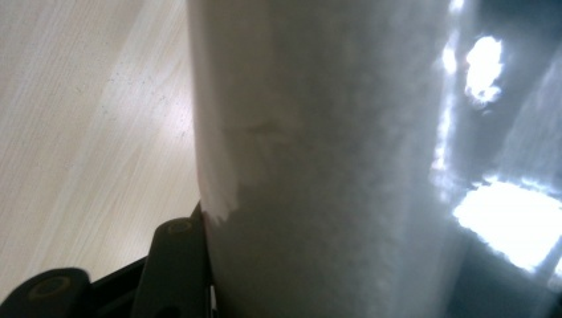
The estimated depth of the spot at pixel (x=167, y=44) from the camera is 24.6 cm.
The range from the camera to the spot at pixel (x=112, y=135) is 21.9 cm.
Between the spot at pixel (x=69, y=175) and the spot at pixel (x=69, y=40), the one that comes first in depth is the spot at pixel (x=69, y=40).
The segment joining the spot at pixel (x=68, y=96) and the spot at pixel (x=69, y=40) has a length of 3.2 cm.
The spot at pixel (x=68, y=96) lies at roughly 17.0 cm from the camera.
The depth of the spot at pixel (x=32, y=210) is 17.5 cm.
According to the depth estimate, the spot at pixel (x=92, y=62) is 17.8 cm from the camera.
